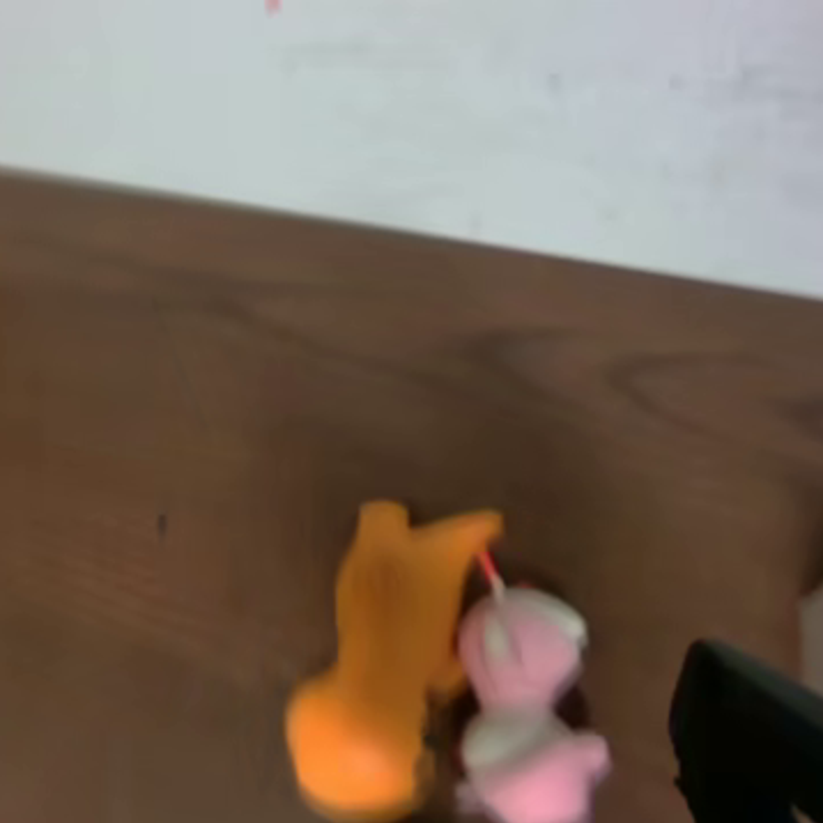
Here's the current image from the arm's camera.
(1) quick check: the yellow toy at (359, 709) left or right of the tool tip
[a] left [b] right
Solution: [b] right
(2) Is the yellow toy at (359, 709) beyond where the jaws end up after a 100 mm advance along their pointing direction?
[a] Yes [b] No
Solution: [a] Yes
